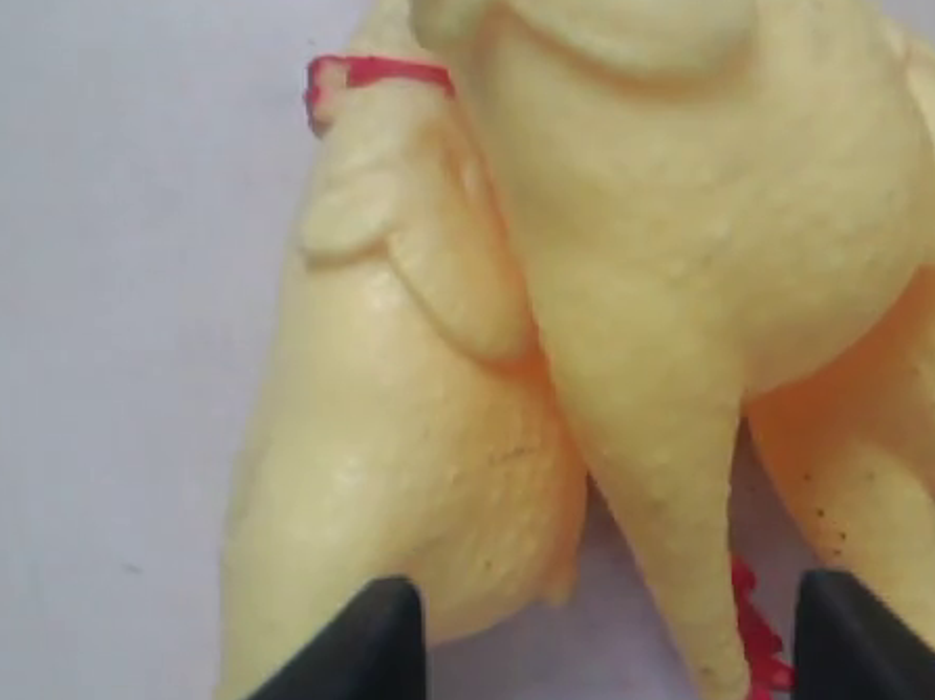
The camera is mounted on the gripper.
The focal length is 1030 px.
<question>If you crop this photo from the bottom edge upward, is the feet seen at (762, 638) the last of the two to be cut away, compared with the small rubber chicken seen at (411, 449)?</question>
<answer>No.</answer>
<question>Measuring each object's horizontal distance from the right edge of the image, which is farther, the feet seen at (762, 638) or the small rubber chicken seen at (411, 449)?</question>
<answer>The small rubber chicken.</answer>
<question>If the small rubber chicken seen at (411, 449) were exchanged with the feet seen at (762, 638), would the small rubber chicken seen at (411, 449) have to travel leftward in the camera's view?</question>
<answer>No.</answer>
